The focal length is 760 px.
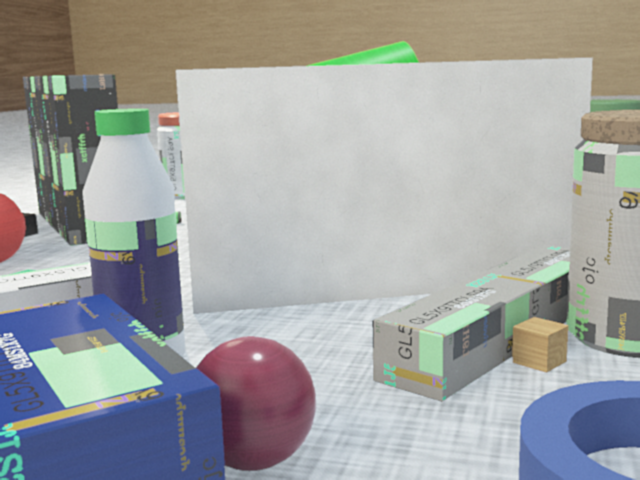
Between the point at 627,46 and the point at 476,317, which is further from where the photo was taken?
the point at 627,46

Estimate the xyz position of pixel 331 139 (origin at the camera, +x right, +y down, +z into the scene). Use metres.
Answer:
(0.008, -0.071, 0.532)

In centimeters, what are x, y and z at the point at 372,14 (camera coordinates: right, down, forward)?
(26.4, -113.5, 381.0)

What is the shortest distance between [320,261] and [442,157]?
116 mm

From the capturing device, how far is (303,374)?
31.8 cm

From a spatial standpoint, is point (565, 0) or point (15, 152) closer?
point (15, 152)

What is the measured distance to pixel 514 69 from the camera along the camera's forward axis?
0.545 meters

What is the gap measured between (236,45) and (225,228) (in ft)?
12.108

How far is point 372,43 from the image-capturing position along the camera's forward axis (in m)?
3.842

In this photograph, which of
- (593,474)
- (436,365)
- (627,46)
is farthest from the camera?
(627,46)

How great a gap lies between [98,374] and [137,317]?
0.158 meters

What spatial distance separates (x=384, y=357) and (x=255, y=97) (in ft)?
0.687

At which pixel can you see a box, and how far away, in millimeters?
(65,144), 747 millimeters

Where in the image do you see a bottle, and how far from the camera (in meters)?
(134,226), 0.424 meters

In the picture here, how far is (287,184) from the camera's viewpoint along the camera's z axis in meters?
0.533

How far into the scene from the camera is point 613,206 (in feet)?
1.379

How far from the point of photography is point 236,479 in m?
0.320

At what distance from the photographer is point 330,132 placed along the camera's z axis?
0.531 metres

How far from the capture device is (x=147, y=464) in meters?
0.257
